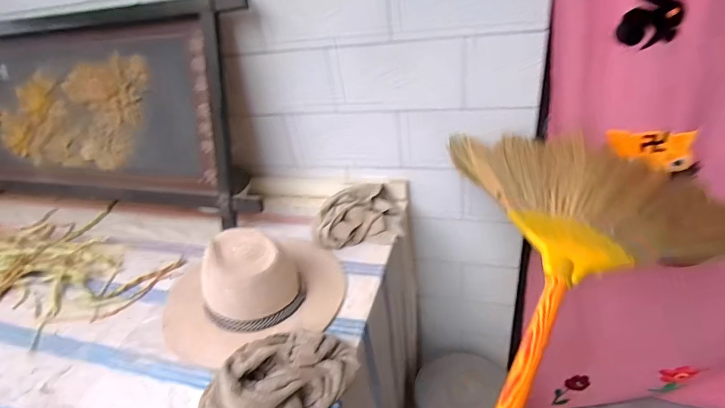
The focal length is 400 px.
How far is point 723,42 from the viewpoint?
2.086 ft

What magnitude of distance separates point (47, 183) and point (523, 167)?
1.28 m

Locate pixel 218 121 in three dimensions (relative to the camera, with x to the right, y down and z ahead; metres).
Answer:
(-0.301, -0.171, 0.845)

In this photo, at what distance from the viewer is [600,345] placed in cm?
115.4

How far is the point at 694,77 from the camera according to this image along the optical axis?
0.67 m

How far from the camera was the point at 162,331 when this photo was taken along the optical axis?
2.381 feet

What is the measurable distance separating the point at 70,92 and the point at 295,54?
600 mm

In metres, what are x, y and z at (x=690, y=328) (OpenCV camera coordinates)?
(0.865, 0.330, 1.060)

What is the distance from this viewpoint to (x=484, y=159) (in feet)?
2.36

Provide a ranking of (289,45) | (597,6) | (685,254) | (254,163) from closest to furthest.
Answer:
(685,254) → (597,6) → (289,45) → (254,163)

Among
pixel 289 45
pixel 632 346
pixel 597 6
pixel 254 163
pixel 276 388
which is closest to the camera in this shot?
pixel 276 388

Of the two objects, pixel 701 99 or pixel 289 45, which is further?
pixel 289 45

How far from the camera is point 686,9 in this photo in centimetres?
62.0

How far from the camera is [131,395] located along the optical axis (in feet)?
1.99

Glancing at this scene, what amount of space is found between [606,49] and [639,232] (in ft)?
1.05

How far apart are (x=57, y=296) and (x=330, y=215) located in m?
0.58

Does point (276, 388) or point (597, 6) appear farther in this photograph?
point (597, 6)

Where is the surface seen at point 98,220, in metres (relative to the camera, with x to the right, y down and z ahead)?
(-0.716, 0.047, 1.082)

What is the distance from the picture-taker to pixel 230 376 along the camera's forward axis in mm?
524

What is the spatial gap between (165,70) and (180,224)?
363 millimetres

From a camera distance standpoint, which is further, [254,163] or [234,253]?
[254,163]

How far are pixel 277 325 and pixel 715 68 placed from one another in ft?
2.73

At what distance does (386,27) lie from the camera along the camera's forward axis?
773 millimetres
